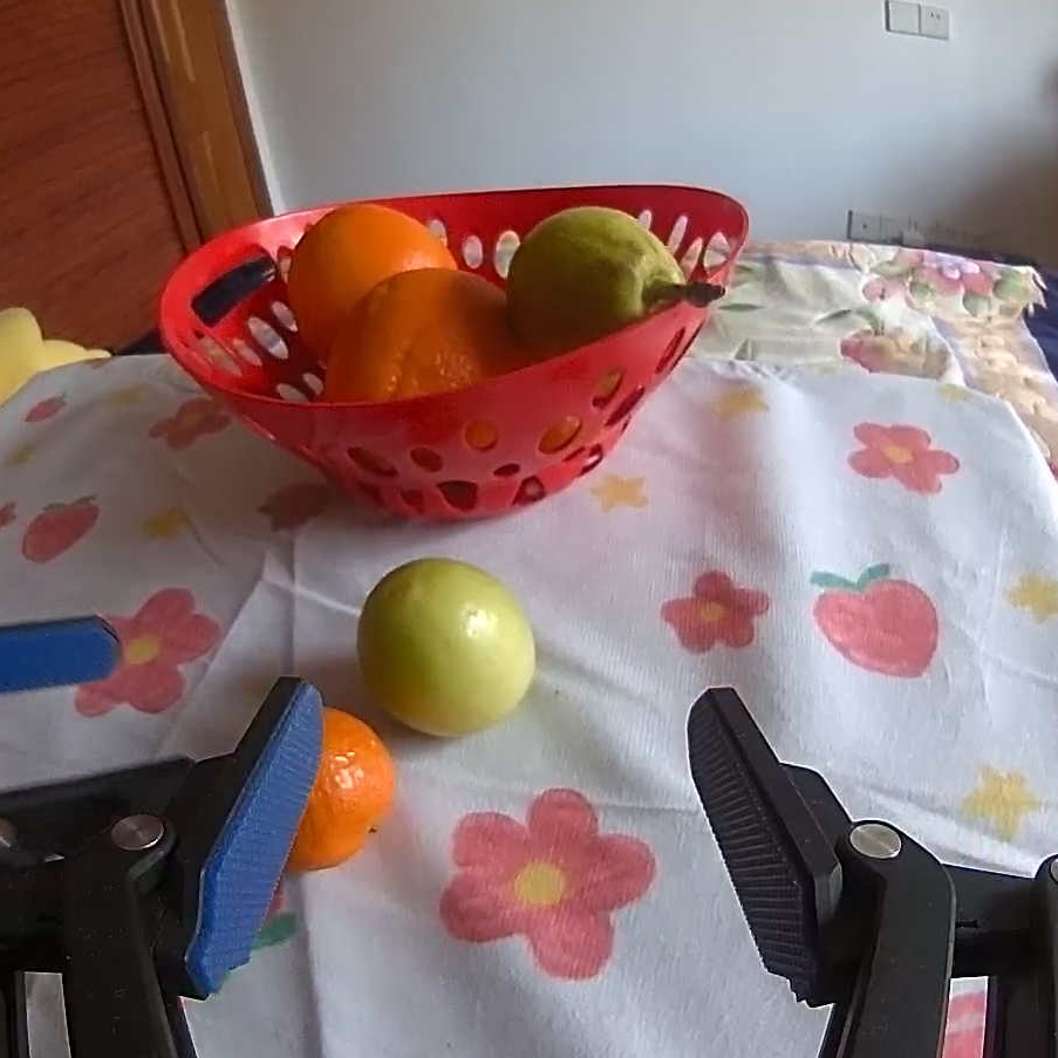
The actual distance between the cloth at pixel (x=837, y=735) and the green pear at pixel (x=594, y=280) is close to 16 cm.
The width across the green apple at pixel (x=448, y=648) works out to 5 cm.
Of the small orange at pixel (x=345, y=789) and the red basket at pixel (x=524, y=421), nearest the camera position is the small orange.
